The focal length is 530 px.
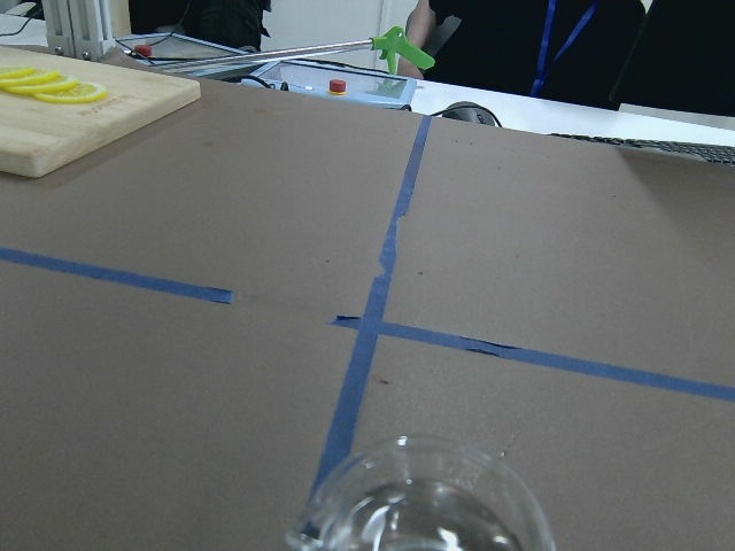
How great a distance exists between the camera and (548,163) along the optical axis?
511 mm

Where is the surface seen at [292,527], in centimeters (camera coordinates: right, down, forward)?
(-2.4, 8.1, 16.9)

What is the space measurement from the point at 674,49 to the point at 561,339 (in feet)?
1.587

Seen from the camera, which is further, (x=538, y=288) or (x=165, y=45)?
(x=165, y=45)

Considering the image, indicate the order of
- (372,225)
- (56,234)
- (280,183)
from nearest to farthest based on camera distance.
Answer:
(56,234), (372,225), (280,183)

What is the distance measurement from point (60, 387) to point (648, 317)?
0.967 ft

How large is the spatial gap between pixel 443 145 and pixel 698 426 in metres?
0.354

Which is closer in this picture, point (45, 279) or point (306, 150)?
point (45, 279)

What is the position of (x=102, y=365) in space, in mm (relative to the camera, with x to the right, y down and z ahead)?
(-109, 38, 218)

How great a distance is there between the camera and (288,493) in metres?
0.179

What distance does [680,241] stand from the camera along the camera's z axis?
15.60 inches

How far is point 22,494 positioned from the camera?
0.167 metres

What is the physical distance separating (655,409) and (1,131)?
43.5 cm

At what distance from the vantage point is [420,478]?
185 mm

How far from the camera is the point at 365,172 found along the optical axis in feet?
1.423

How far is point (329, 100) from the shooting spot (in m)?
0.605

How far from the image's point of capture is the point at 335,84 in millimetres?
896

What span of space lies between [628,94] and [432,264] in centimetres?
44.3

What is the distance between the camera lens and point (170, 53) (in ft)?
3.344

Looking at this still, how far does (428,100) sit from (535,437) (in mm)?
967

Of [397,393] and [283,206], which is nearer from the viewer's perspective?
[397,393]

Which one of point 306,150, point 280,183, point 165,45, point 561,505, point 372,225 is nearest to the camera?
point 561,505

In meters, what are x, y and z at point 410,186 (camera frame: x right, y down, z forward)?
(0.033, -0.069, 0.422)
